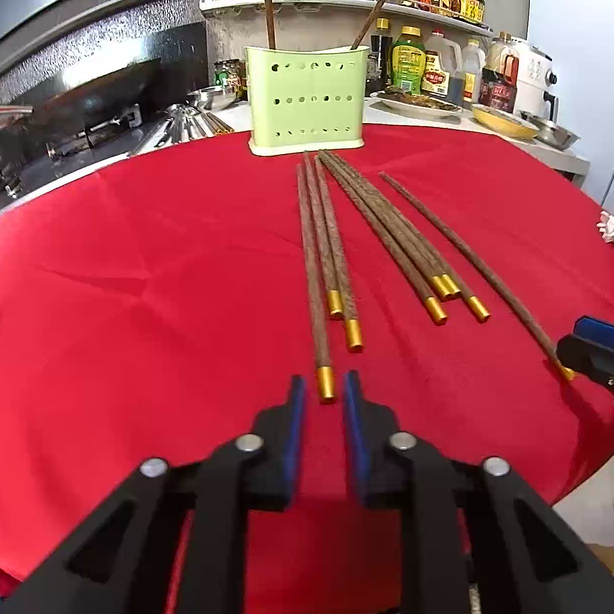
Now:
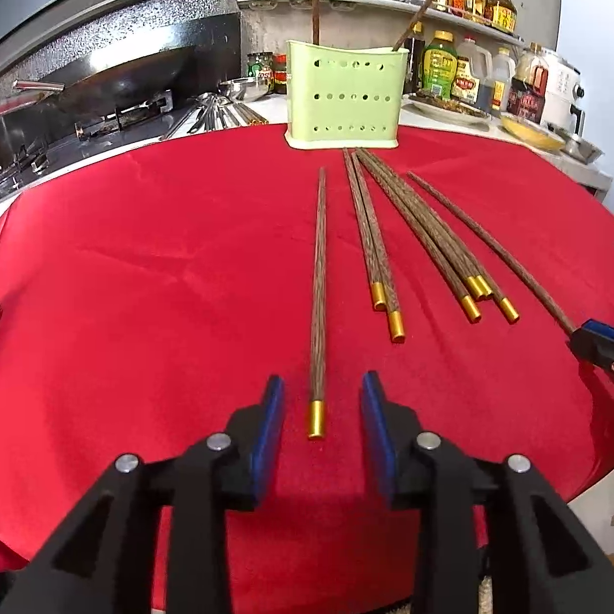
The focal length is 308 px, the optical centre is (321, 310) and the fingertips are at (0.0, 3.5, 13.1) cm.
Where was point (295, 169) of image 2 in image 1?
[257, 177]
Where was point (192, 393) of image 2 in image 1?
[156, 415]
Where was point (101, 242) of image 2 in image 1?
[70, 266]
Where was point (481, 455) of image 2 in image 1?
[457, 457]
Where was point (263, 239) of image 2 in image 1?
[223, 253]
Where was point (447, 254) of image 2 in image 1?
[411, 254]
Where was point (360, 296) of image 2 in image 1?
[318, 305]
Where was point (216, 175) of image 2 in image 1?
[179, 189]
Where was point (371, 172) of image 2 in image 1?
[333, 174]
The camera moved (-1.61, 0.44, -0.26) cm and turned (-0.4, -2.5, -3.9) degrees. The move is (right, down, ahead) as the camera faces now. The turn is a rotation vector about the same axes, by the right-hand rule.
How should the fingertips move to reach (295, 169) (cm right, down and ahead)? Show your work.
Match in image 1: (257, 177)
Lens distortion: too large to triangulate
Depth ≈ 28.6 cm
Right of the camera ≈ -2.6 cm
Down from the camera ≈ -14.2 cm
From the fingertips = (right, down, depth) - fingertips = (-2.6, -14.2, 28.6) - (0.0, 3.5, 13.1) = (-2.6, -17.7, 15.5) cm
Between the fingers? no
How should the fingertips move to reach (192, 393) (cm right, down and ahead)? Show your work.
Match in image 1: (156, 415)
Lens distortion: too large to triangulate
Depth ≈ 13.1 cm
Right of the camera ≈ -6.0 cm
Down from the camera ≈ 3.9 cm
From the fingertips = (right, down, depth) - fingertips = (-6.0, 3.9, 13.1) - (0.0, 3.5, 13.1) = (-6.0, 0.4, 0.0) cm
Between the fingers? no
